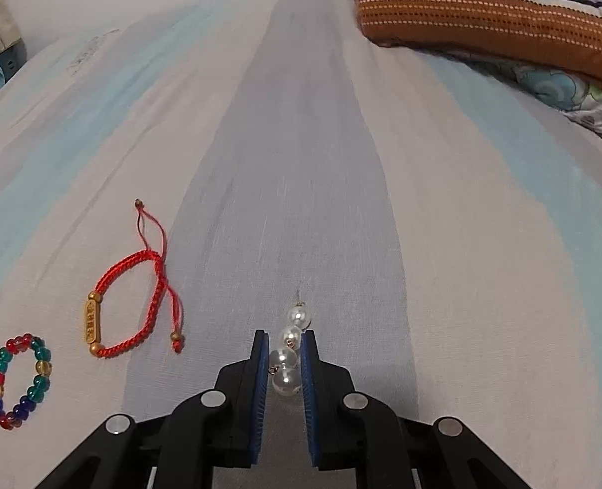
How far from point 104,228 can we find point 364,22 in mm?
561

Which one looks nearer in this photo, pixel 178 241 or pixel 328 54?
pixel 178 241

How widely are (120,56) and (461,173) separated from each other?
2.333ft

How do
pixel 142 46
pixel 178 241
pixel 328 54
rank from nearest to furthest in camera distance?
pixel 178 241 < pixel 328 54 < pixel 142 46

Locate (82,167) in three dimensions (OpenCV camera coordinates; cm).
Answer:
(-22.5, -8.5, 25.5)

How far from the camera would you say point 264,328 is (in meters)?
0.15

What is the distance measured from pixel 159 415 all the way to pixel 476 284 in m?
0.19

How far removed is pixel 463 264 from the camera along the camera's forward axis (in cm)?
17.4

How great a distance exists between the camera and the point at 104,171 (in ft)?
0.80

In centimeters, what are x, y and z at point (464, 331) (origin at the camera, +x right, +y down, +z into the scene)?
(9.0, 4.6, 14.7)

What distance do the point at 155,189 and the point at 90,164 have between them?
0.12 metres

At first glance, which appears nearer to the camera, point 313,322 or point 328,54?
point 313,322

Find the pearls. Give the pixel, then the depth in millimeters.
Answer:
(288, 359), 128 millimeters

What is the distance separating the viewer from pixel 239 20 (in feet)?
1.81

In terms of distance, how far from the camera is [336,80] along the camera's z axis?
351 mm

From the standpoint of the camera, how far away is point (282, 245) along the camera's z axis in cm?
18.3

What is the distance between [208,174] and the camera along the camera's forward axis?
22.9 cm

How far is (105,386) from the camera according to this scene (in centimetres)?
12.6
